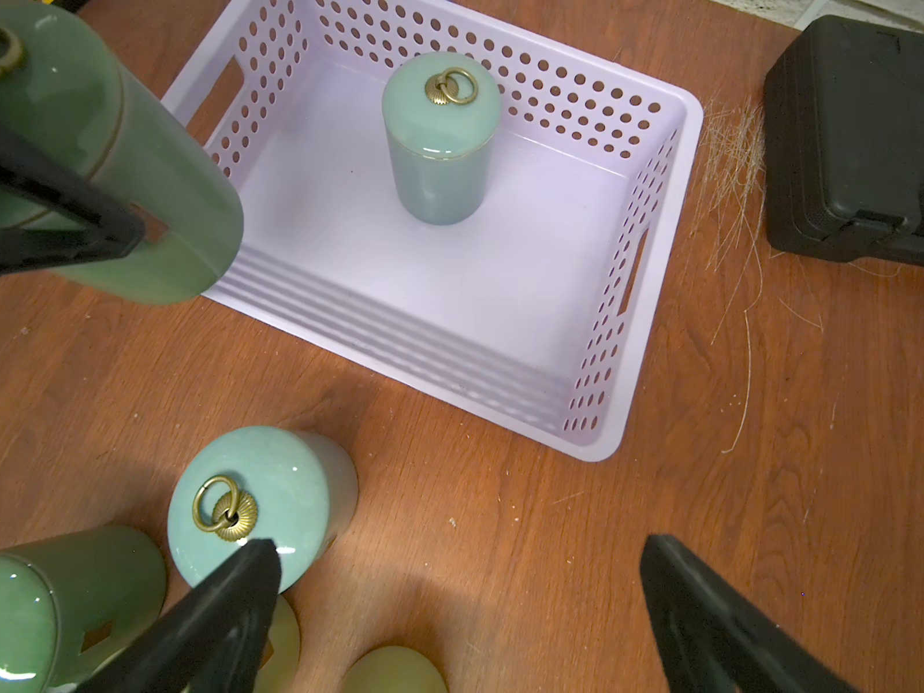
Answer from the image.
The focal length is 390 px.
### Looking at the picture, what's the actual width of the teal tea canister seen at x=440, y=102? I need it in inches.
2.7 inches

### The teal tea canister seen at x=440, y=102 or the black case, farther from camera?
the black case

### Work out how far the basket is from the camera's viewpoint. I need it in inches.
12.4 inches

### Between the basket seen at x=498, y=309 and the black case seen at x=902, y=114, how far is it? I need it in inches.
13.8 inches

